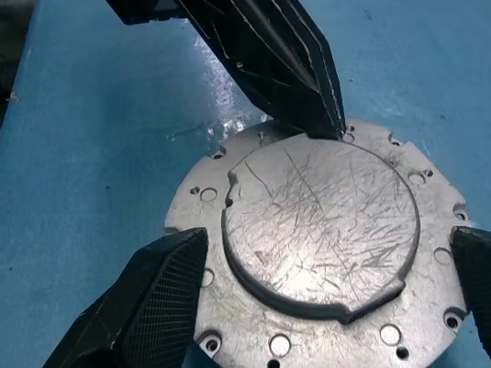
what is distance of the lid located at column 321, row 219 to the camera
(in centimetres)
10.1 centimetres

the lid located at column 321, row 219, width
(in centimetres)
5.5 centimetres

